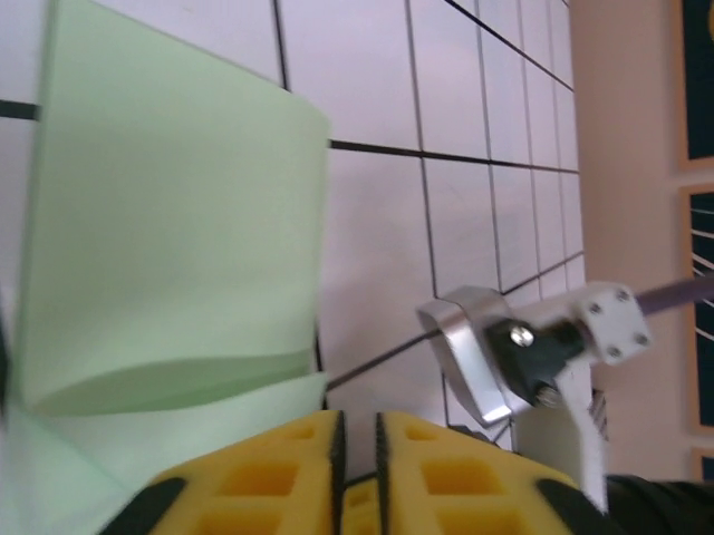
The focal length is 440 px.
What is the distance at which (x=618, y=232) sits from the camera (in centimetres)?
58.5

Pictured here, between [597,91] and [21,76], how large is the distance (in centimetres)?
63.8

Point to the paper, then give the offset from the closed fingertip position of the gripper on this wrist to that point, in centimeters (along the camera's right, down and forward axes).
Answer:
[167, 223], offset (-5.7, -4.8, 3.6)

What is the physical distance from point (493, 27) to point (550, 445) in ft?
1.047

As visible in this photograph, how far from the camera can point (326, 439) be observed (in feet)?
0.249

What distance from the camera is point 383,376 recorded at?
0.212 metres

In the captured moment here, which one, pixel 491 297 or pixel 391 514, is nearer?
pixel 391 514

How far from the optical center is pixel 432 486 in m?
0.074

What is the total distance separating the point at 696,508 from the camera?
0.488 ft

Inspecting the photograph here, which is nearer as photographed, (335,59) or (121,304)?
(121,304)

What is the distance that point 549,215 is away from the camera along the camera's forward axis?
440 millimetres

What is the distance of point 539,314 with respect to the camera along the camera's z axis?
132 mm

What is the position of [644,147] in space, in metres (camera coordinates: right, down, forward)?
(0.366, -0.155, 0.552)

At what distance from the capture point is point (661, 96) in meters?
0.534

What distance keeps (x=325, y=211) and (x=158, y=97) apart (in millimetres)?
76

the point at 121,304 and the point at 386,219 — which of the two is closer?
the point at 121,304

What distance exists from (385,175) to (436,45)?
10.5cm

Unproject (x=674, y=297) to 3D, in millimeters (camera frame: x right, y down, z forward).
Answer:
(96, 8, 131)
